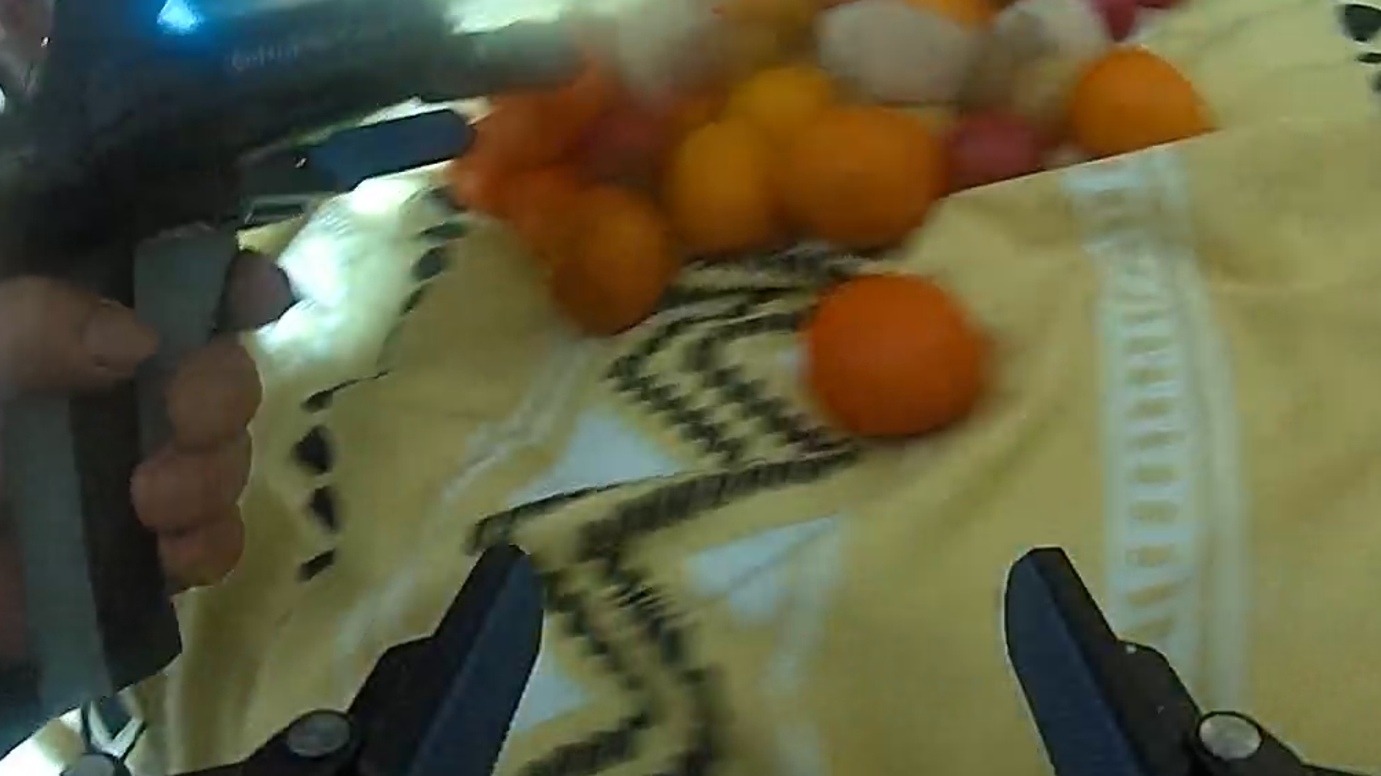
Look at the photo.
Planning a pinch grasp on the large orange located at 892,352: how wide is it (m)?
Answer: roughly 0.038 m
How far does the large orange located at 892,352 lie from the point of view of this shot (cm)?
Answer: Somewhere near 17.0 cm.
